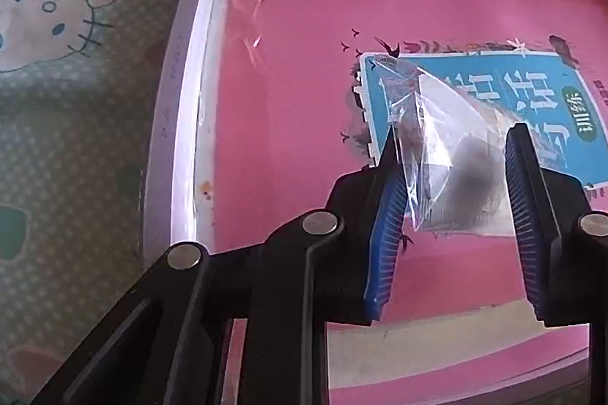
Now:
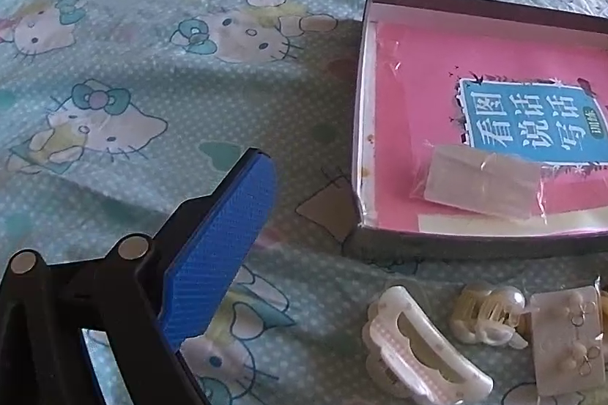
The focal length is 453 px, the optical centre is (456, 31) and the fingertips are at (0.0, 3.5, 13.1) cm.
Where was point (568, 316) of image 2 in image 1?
out of view
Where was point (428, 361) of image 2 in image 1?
out of view
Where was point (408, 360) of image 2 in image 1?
out of view
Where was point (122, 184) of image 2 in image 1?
out of view
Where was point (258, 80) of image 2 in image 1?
[39, 95]
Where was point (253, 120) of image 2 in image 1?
[41, 163]
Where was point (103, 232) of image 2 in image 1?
out of view
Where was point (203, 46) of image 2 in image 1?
out of view
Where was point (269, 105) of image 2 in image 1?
[61, 135]
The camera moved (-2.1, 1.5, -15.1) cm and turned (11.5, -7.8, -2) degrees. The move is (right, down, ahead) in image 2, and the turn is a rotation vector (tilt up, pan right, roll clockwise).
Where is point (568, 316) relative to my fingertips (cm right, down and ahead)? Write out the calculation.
Match in image 1: out of view, so can't triangulate
Depth ≈ 20.9 cm
Right of the camera ≈ 6.2 cm
Down from the camera ≈ 15.8 cm
Offset = (right, down, depth) - fingertips = (6.2, 15.8, 20.9) - (0.0, 3.5, 13.1) = (6.2, 12.3, 7.8) cm
Between the fingers? no
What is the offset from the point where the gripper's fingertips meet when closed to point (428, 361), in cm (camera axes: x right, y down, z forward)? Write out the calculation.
Match in image 1: out of view, so can't triangulate
Depth ≈ 17.7 cm
Right of the camera ≈ -1.3 cm
Down from the camera ≈ 16.1 cm
Offset = (right, down, depth) - fingertips = (-1.3, 16.1, 17.7) - (0.0, 3.5, 13.1) = (-1.3, 12.6, 4.6) cm
Between the fingers? no
